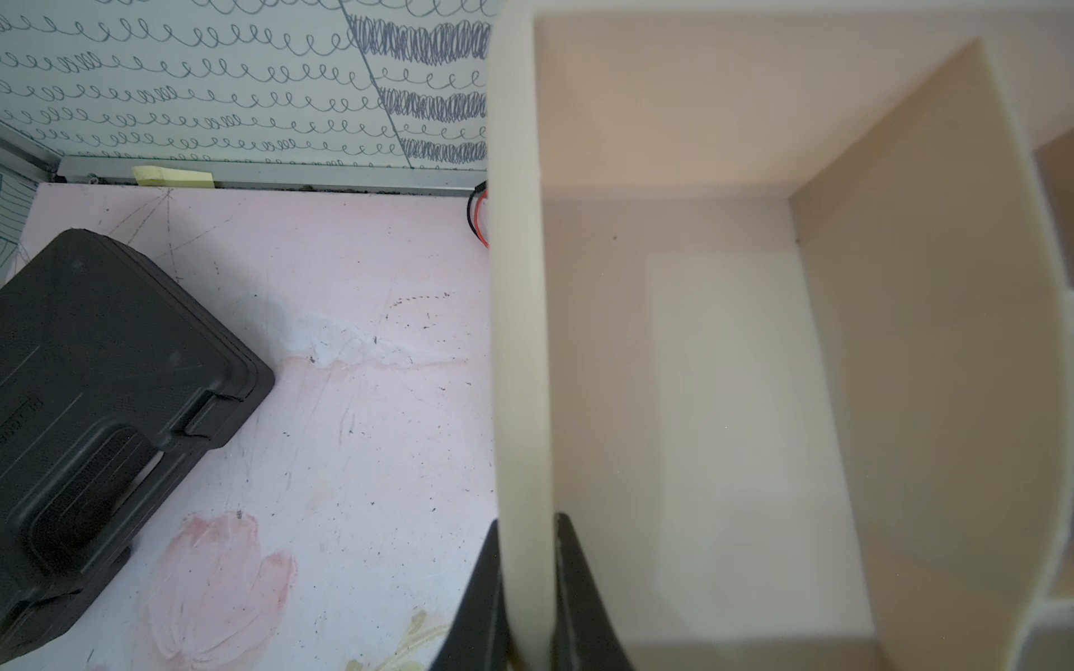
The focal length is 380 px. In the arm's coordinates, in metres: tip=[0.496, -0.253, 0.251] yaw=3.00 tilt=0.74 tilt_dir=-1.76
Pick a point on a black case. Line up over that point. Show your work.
Black case: at (132, 385)
Going straight down, the gripper lands at: (530, 540)
Error right in the picture ≈ -0.275 m
Error up in the picture ≈ 0.058 m
Picture right, in the arm's axes = (cos(yaw), sin(yaw)) = (cos(3.00), sin(3.00)) = (-0.990, 0.141)
Picture up, in the arm's axes = (-sin(yaw), cos(yaw)) = (-0.141, -0.990)
Move = error right × picture right + error up × picture up = -0.275 × (-0.990, 0.141) + 0.058 × (-0.141, -0.990) = (0.264, -0.096) m
Target = tip + move = (0.496, -0.253) + (0.264, -0.096) = (0.760, -0.349) m
Distance to move = √(0.264² + (-0.096)²) = 0.281 m
Lined up to begin with (within 0.02 m)? 0.281 ≥ 0.02, so no
